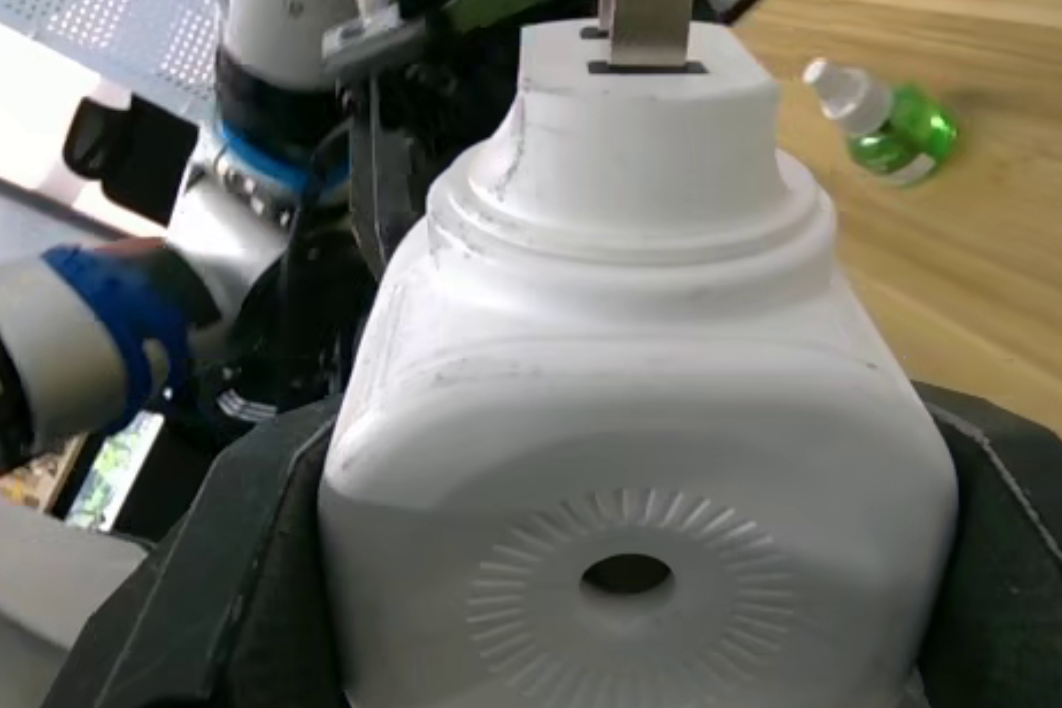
A grasp on the green liquid bottle requires a jaw opening of about 0.035 m.
The real-world width of the white cap is close to 0.026 m.
The green liquid bottle sits 0.418 m from the camera.
Based on the photo, the length of the white cap is estimated at 0.045 m.
The green liquid bottle @ x=899, y=132 and the white cap @ x=853, y=97 sit about 0.028 m from each other.
